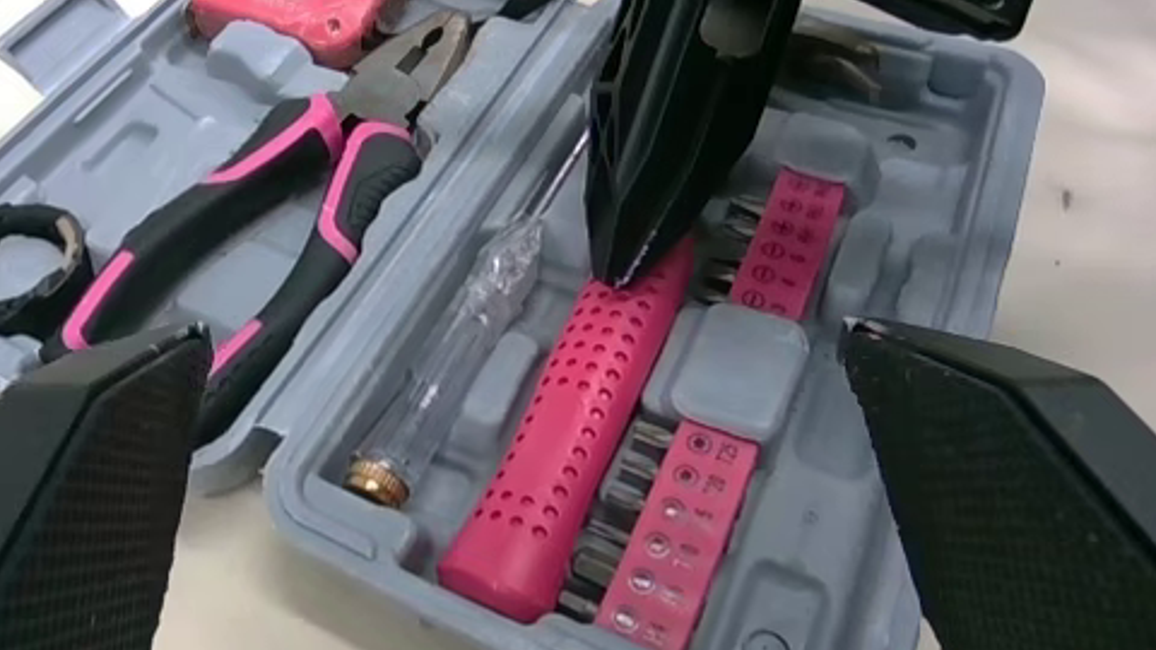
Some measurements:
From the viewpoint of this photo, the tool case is 17cm away.
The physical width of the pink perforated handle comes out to 2cm.
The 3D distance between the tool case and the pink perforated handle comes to 5cm.
